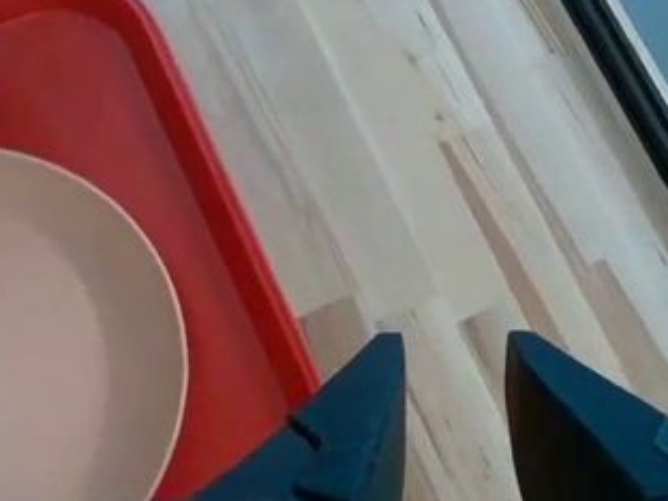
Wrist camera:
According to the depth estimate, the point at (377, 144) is 46.1 centimeters from the camera.
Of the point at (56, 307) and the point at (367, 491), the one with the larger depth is the point at (56, 307).
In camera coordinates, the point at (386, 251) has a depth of 44.4 centimeters.
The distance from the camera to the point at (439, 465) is 41.6 centimeters.
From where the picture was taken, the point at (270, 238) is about 44.0 centimeters away.
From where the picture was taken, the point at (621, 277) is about 45.4 centimeters away.
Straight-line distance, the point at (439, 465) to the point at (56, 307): 24.2 centimeters.
